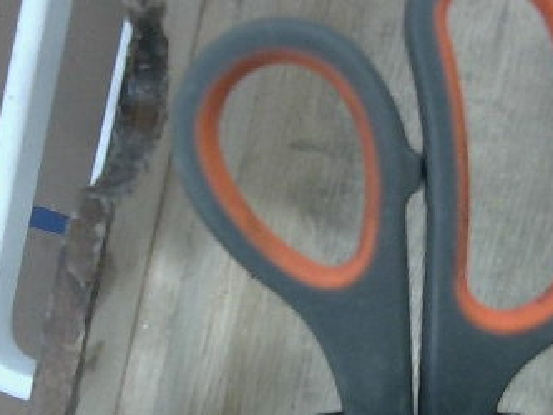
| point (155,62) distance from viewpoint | 0.18 metres |
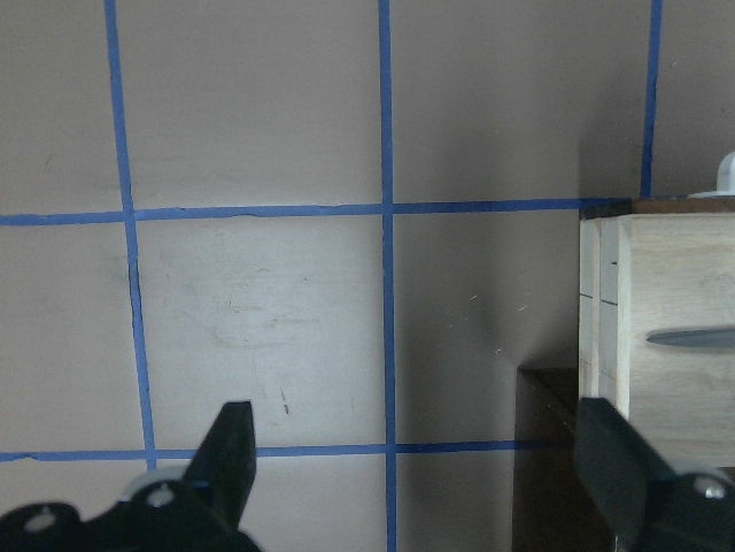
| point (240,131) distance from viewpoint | 0.50 metres |
